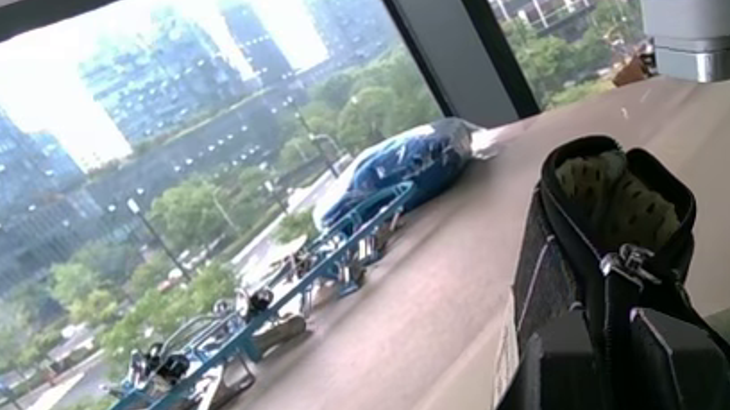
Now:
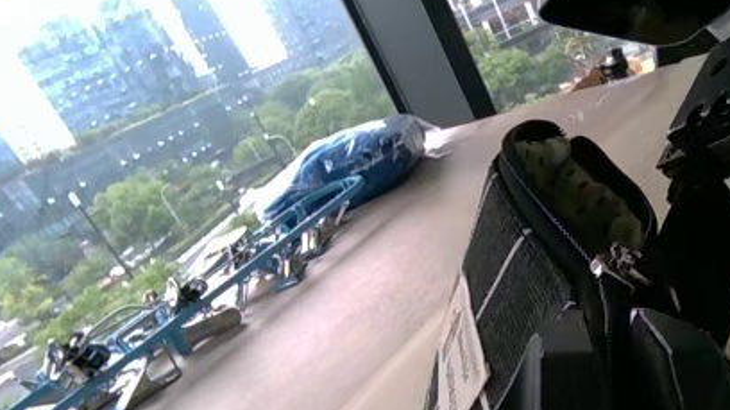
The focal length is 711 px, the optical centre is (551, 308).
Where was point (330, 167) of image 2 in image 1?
[382, 174]
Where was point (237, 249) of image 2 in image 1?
[299, 258]
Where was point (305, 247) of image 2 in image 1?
[362, 254]
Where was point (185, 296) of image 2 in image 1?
[254, 305]
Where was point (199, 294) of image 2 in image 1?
[267, 303]
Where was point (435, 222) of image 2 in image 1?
[487, 225]
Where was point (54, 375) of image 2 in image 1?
[139, 383]
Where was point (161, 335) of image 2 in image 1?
[235, 344]
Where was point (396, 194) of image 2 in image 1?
[447, 197]
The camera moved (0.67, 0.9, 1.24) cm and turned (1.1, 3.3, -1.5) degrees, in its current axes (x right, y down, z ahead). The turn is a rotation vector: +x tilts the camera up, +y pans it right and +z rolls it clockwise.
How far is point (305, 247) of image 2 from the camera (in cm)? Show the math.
In image 1: (362, 254)
Lens distortion: small
Corrected for the turn = (362, 254) rotated by (-1.1, -3.3, 1.5) degrees = (319, 261)
Shift in x = 319 - 305 = 14 px
Pixels from centre = 319 - 551 = -232 px
Depth = (focal length × move right - pixels from centre × move ahead) / shift = (711 × 0.67 - (-232) × 1.24) / 14 = (476.37 - (-287.68)) / 14 = 764.05 / 14 = 54.6 cm
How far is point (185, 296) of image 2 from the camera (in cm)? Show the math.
In image 1: (254, 305)
Lens distortion: small
Corrected for the turn = (254, 305) rotated by (-1.1, -3.3, 1.5) degrees = (205, 310)
Shift in x = 205 - 185 = 20 px
Pixels from centre = 205 - 551 = -346 px
Depth = (focal length × move right - pixels from centre × move ahead) / shift = (711 × 0.67 - (-346) × 1.24) / 20 = (476.37 - (-429.04)) / 20 = 905.41 / 20 = 45.3 cm
